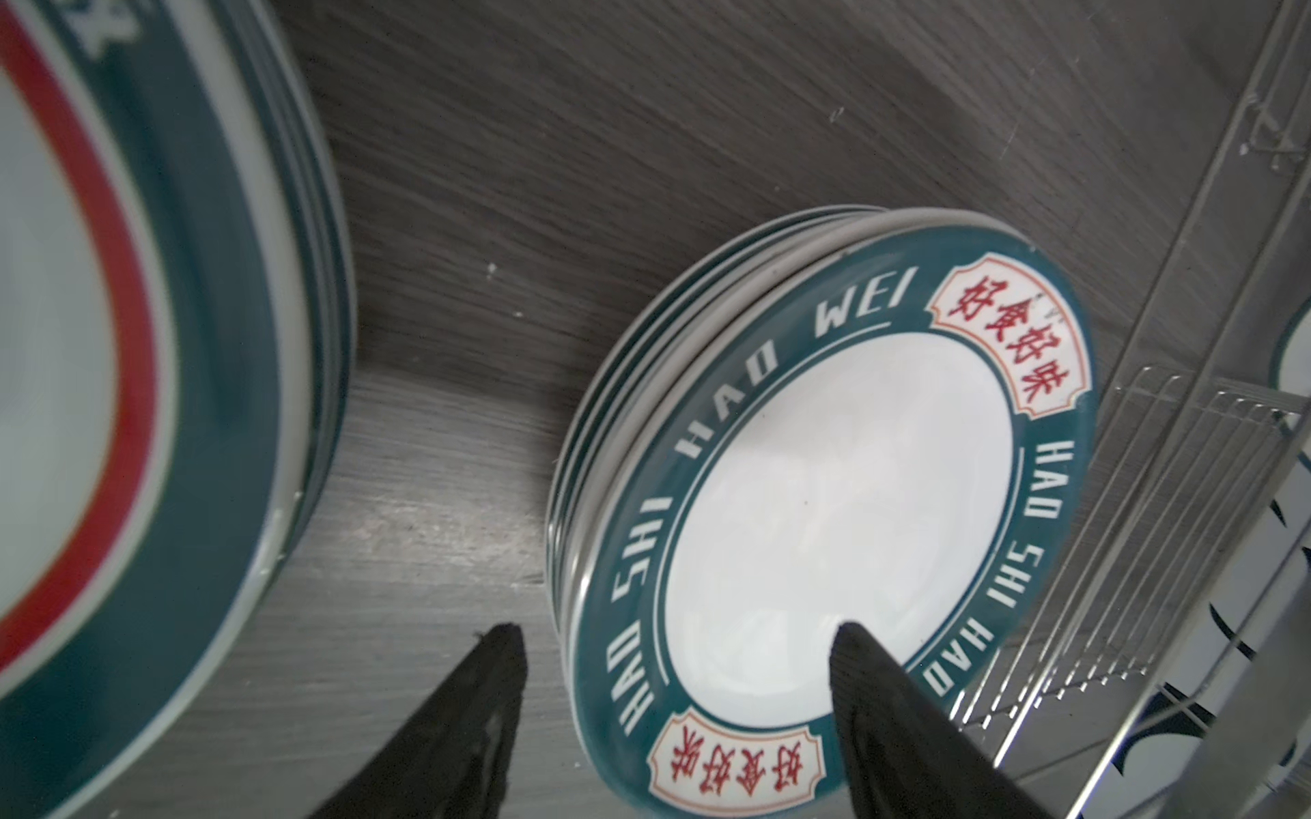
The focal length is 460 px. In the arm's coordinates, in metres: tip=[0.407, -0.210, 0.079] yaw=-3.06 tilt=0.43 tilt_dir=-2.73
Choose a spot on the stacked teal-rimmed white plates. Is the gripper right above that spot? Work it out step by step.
Stacked teal-rimmed white plates: at (837, 497)
Going straight down, the gripper lands at: (636, 590)
Offset right in the image ≈ 0.070 m
Offset up in the image ≈ 0.002 m
Image right, in the arm's axes = (cos(yaw), sin(yaw)) = (cos(-3.06), sin(-3.06)) = (-0.997, -0.082)
Image up, in the arm's axes = (-sin(yaw), cos(yaw)) = (0.082, -0.997)
Move = offset right × image right + offset up × image up = 0.070 × (-0.997, -0.082) + 0.002 × (0.082, -0.997) = (-0.070, -0.008) m
New position = tip + move = (0.407, -0.210) + (-0.070, -0.008) = (0.337, -0.218) m
Length of the move = √((-0.070)² + (-0.008)²) = 0.070 m
Lined up (within 0.02 m)? 0.070 ≥ 0.02, so no
